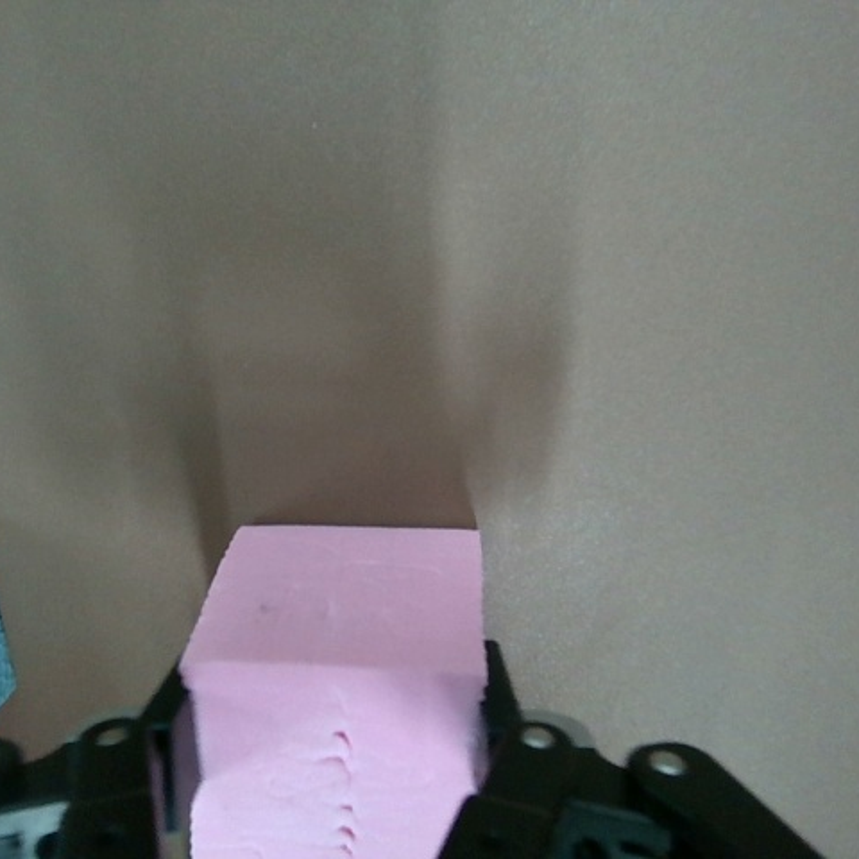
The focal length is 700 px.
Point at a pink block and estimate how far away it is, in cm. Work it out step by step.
Location: (335, 654)
Edge pixels: (192, 692), (482, 692)
Size in pixels = 482 − 192 = 290 px
Actual size ≈ 5.2 cm
Depth = focal length × actual size / size in pixels = 700 × 5.2 / 290 = 12.6 cm
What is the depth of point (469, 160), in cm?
15.6
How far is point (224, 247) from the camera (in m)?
0.165
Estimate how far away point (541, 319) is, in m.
0.165
